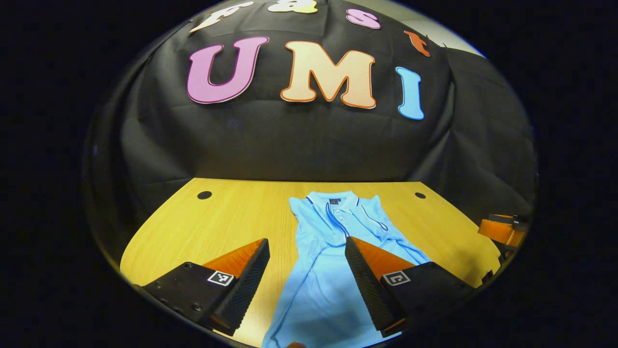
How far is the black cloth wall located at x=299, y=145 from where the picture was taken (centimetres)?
50.5 cm
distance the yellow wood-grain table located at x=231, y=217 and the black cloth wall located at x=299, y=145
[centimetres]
33.0 cm
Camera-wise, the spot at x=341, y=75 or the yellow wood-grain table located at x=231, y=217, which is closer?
the yellow wood-grain table located at x=231, y=217
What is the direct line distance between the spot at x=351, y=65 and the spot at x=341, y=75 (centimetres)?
7.2 cm
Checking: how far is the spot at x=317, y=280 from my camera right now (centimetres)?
20.9 cm
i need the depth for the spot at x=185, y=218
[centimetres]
30.6 cm
